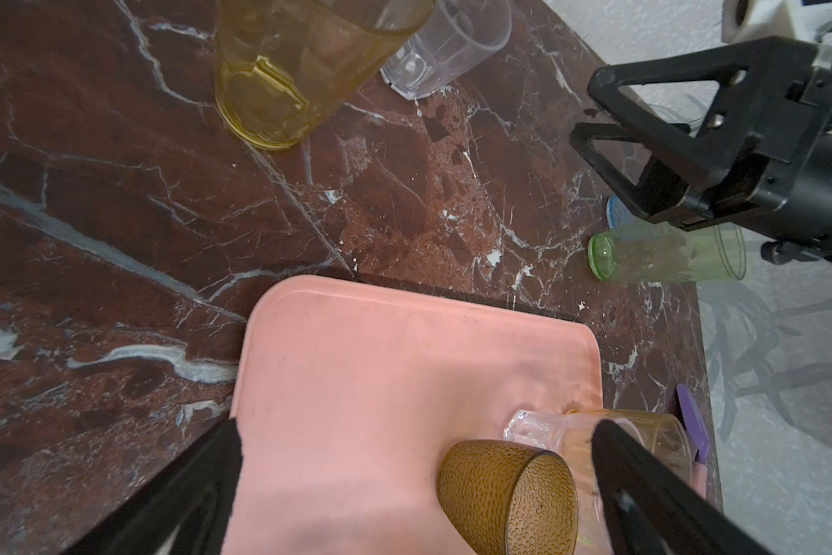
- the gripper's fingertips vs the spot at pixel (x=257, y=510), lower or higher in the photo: Higher
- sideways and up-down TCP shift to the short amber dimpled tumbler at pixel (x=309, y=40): Left: 4 cm and up: 9 cm
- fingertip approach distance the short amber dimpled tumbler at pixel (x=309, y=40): 9 cm
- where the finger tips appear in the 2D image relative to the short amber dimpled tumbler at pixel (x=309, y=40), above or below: Below
